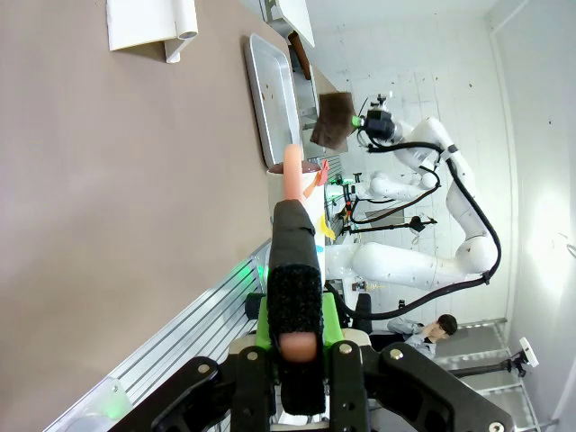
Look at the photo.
- So how far is the roller handle at [294, 243] from the point at [254, 137]?
- I'd say 63.6 centimeters.
- What is the Euclidean distance between the point at [184, 273] and the point at [191, 14]?
- Estimated: 34.4 centimeters.
- Determine the distance from the point at [487, 346] to the point at [194, 299].
- It's about 441.0 centimeters.
